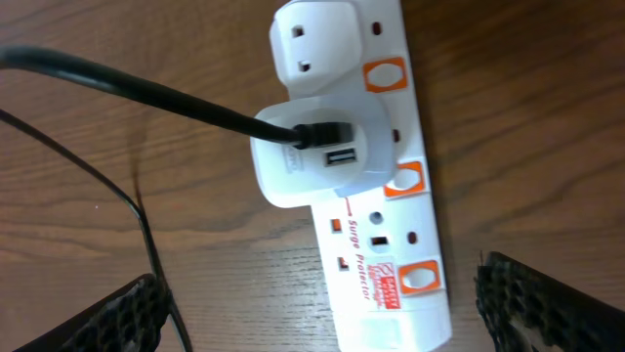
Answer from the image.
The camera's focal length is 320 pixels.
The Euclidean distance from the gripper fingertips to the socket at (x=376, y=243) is three inches.
